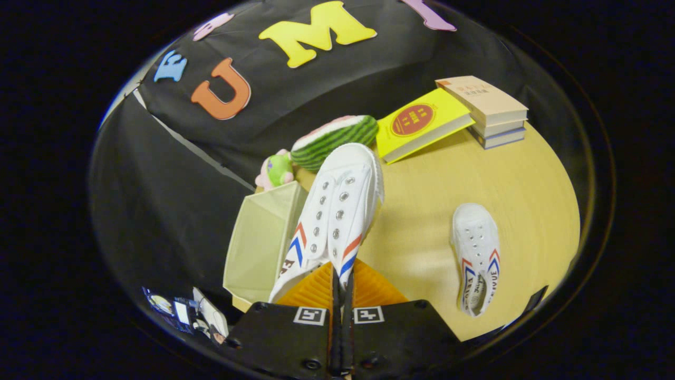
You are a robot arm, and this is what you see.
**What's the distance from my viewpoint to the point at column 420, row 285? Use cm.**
23.5 centimetres.

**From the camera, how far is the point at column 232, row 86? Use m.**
0.451 metres.

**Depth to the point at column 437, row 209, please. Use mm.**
311 millimetres.

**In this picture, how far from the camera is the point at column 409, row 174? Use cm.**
39.9 centimetres.

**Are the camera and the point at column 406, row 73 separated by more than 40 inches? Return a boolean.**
False

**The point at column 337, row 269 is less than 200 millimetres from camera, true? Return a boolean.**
True

